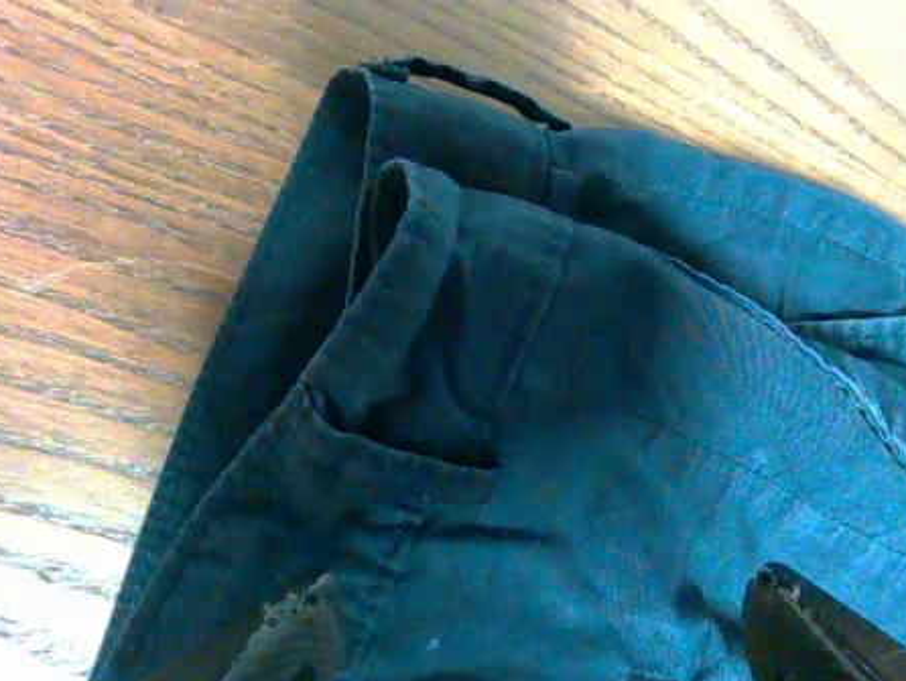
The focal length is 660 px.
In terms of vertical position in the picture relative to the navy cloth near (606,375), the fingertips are further down.
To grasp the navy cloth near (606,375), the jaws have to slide right.
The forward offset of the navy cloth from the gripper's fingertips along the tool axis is 8.5 centimeters.
